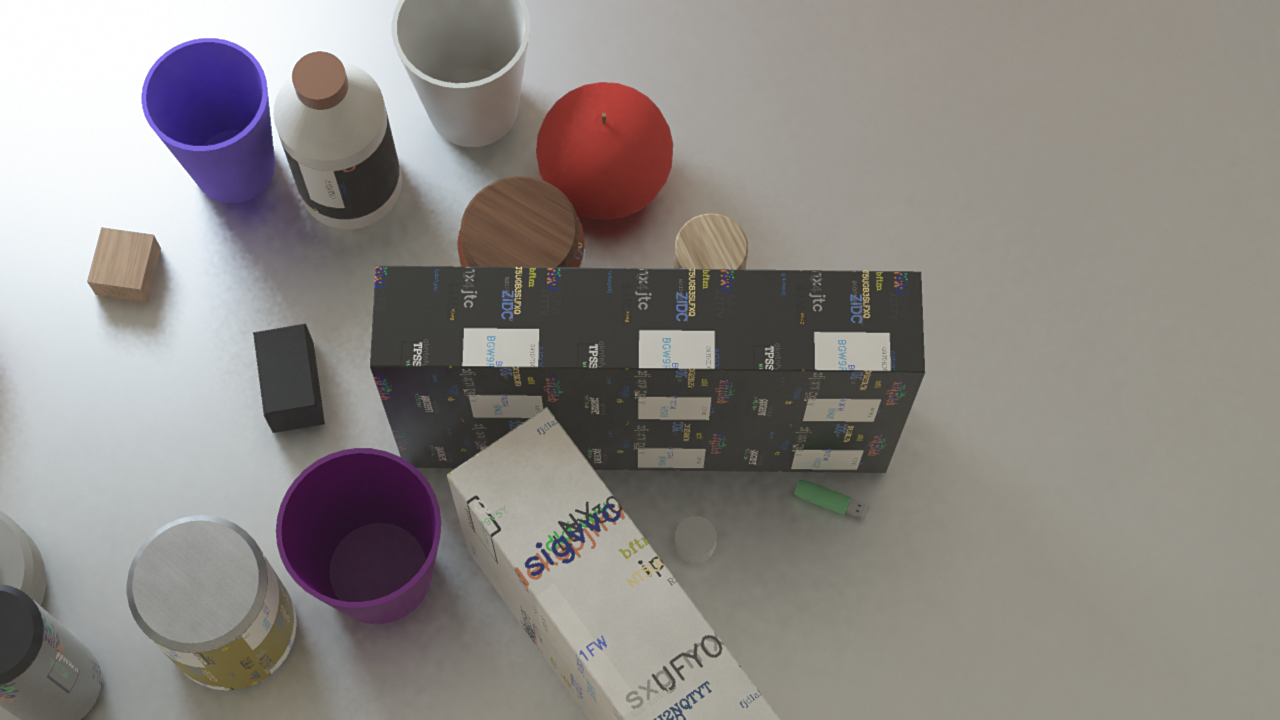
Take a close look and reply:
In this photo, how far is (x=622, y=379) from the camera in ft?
3.571

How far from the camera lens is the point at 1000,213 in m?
1.297

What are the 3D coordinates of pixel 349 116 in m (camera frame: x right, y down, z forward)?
(-0.164, -0.137, 1.189)

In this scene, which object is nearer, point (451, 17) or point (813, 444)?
point (813, 444)

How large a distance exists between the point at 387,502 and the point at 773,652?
23.6 centimetres

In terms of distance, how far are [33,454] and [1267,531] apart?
0.725 metres

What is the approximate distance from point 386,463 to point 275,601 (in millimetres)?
95

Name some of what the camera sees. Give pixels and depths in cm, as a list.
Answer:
- can (212, 602): 109.9 cm

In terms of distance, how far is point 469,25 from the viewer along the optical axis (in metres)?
1.286

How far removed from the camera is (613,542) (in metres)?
1.067

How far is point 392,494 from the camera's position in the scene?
1.184m

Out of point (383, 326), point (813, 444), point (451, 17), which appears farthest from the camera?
point (451, 17)

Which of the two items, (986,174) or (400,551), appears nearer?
(400,551)

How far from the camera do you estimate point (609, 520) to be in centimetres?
107.1

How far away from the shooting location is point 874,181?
51.35 inches

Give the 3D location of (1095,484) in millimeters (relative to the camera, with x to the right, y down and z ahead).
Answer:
(268, 73, 1238)

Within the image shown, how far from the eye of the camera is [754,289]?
3.572 feet

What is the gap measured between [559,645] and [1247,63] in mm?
594
